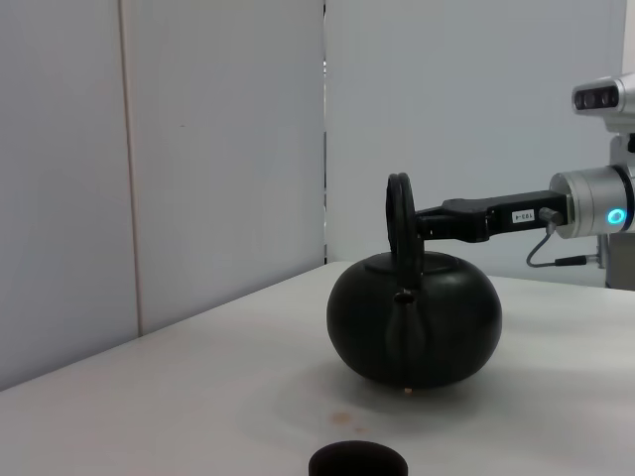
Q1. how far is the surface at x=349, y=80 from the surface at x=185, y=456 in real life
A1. The distance is about 25.4 inches.

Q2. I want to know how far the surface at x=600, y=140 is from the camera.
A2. Around 29.5 inches.

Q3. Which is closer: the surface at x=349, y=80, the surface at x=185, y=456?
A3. The nearer one is the surface at x=185, y=456.

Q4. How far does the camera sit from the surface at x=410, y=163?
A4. That's 34.2 inches.

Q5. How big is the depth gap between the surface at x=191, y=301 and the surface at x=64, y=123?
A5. 6.3 inches farther.

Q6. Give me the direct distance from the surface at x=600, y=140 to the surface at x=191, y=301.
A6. I get 20.9 inches.

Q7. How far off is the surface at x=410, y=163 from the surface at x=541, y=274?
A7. It's about 9.2 inches.

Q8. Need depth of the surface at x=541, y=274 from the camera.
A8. Around 32.1 inches.

